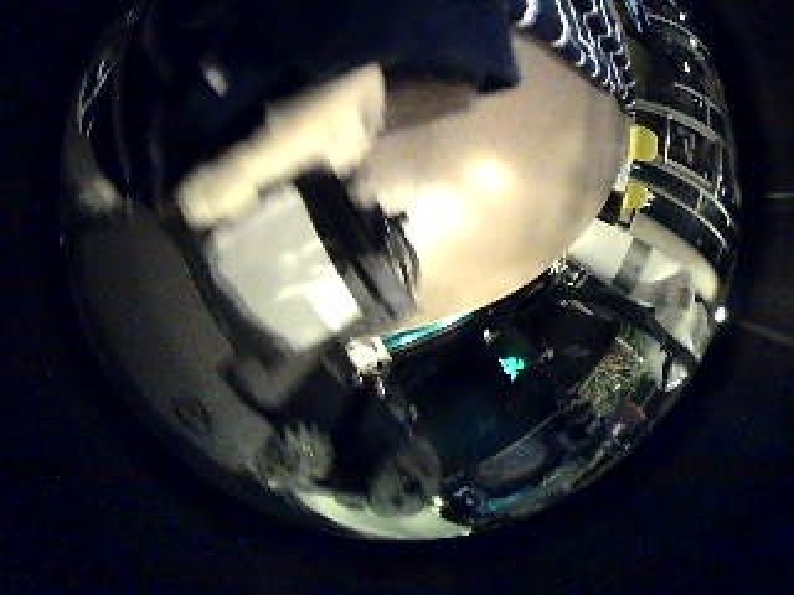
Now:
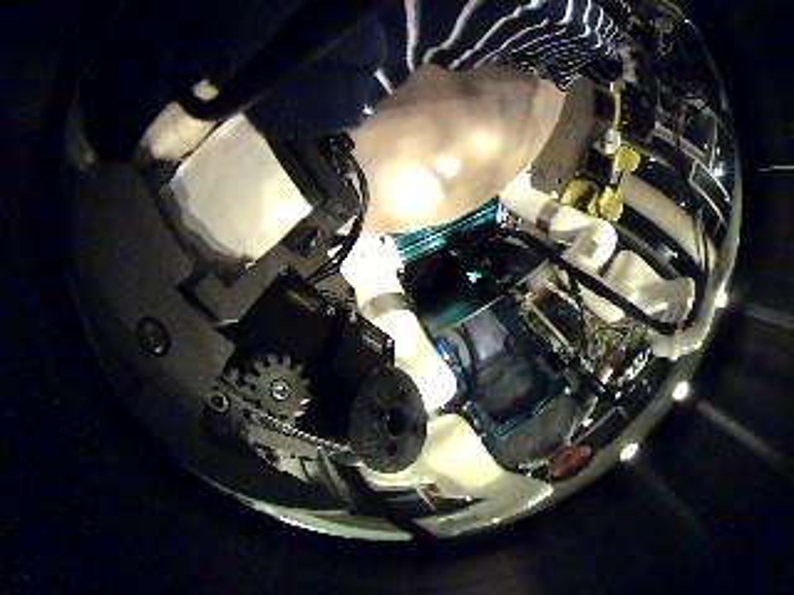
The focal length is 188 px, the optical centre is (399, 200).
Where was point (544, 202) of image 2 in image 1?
[627, 244]
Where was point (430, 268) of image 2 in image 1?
[437, 354]
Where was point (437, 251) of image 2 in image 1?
[456, 330]
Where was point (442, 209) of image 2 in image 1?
[514, 269]
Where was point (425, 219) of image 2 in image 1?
[468, 299]
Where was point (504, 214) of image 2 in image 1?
[559, 263]
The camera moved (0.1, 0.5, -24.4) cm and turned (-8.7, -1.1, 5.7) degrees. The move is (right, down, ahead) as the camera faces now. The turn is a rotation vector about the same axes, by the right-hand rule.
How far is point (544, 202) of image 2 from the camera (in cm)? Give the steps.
In image 1: (627, 244)
Lens distortion: too large to triangulate
Depth by eye ≈ 40.5 cm
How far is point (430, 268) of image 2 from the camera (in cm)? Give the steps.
In image 1: (437, 354)
Lens distortion: too large to triangulate
Depth by eye ≈ 52.8 cm
